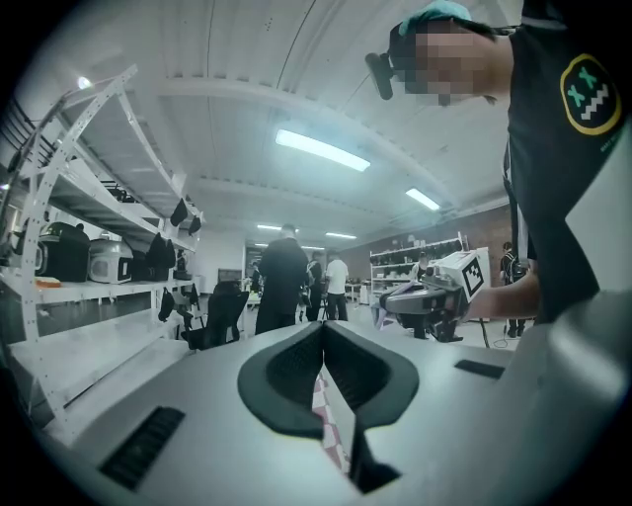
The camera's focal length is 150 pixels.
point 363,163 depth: 5.6 feet.
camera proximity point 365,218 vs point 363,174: Point 363,174.
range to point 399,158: 6.1 feet.
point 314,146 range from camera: 4.8 feet.
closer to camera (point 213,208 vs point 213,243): Point 213,208.
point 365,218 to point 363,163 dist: 8.9 feet.
